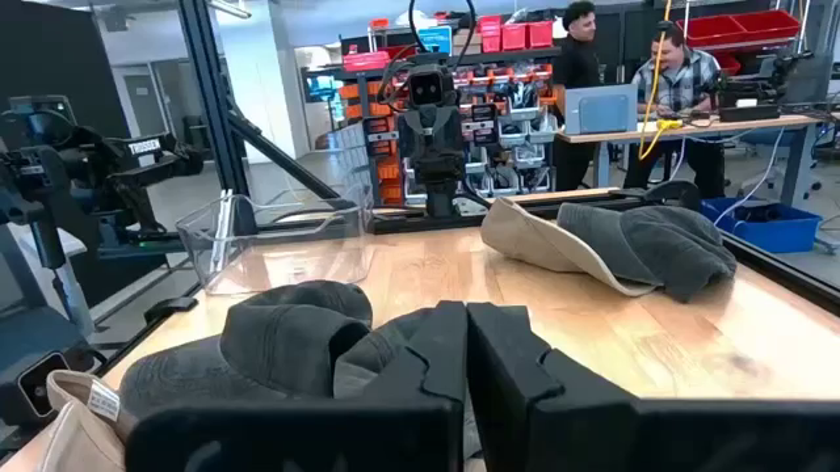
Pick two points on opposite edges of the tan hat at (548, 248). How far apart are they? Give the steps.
Physical size ≈ 20.3 cm
Edges: (487, 216), (636, 295)
Size in the image = √((636 − 487)² + (295 − 216)²) = 169 px
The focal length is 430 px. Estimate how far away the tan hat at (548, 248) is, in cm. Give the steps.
Distance = focal length × physical size / size in the image = 430 × 20.3 / 169 = 51.7 cm
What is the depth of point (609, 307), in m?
0.464
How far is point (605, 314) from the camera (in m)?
0.451
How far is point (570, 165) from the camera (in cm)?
261.1
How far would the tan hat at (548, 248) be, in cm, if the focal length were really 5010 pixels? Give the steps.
Distance = focal length × physical size / size in the image = 5010 × 20.3 / 169 = 601.8 cm
